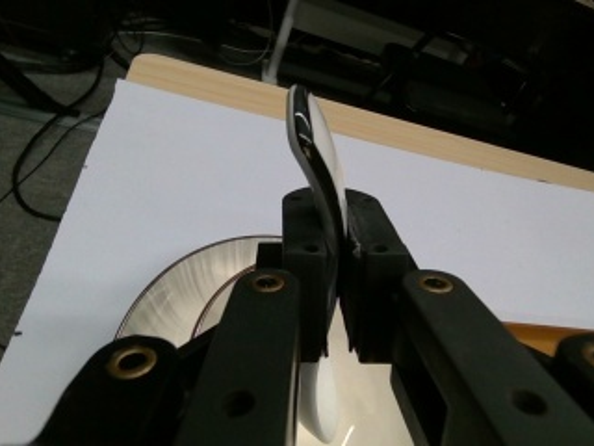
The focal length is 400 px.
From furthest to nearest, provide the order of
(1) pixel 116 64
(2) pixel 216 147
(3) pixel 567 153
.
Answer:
(1) pixel 116 64, (3) pixel 567 153, (2) pixel 216 147

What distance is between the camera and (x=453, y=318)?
65mm

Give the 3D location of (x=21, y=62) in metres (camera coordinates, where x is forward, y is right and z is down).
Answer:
(1.321, -0.906, -0.527)

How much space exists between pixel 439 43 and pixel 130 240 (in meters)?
1.626

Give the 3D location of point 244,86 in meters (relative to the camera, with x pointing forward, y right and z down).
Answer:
(0.455, -0.060, -0.154)

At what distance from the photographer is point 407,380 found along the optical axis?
7.6 cm

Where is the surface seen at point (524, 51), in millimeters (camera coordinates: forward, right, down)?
(1065, 608, -459)

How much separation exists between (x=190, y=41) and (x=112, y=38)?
0.353m

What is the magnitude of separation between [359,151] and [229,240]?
0.657 feet

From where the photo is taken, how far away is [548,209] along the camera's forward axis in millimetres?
446

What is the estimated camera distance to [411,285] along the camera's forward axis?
0.243 ft

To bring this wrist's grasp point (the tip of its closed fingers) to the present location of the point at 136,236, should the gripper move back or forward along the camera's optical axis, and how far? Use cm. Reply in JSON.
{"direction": "forward", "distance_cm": 14.5}

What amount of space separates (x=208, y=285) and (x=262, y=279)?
0.163 meters

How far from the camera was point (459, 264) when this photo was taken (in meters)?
0.331

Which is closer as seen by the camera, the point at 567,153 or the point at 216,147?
the point at 216,147

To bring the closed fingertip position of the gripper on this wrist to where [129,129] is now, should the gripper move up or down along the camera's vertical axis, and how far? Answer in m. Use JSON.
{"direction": "up", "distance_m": 0.076}

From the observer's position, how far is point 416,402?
72 millimetres

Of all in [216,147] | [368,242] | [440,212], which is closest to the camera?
[368,242]

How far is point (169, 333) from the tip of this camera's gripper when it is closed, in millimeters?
137

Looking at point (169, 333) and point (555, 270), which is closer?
point (169, 333)

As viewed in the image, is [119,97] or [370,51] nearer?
[119,97]

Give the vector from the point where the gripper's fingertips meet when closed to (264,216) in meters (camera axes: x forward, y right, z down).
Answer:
(0.190, -0.035, -0.007)

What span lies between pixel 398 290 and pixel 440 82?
1239 mm

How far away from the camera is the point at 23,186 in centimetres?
103.5

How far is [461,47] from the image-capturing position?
155.2 centimetres

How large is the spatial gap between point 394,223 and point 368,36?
1545 millimetres

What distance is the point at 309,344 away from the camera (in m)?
0.088
